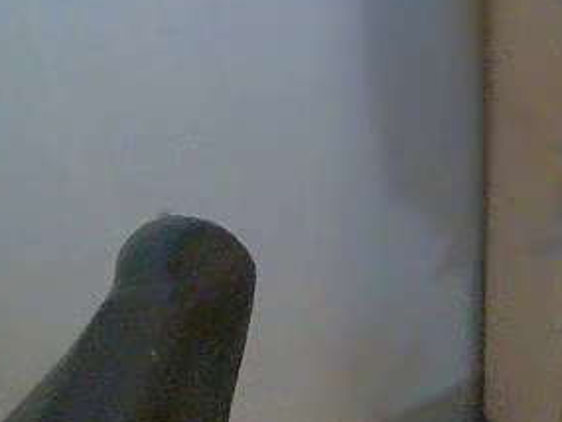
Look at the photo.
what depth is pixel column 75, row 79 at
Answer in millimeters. Its depth is about 561 millimeters.
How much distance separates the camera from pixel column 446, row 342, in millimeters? It's roughly 872 millimeters from the lens.
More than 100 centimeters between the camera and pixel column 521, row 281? No.
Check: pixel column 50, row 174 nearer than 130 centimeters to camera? Yes.
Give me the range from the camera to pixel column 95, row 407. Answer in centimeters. 6.6 centimeters.
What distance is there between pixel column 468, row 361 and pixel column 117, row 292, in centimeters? 87.1 centimeters or so.
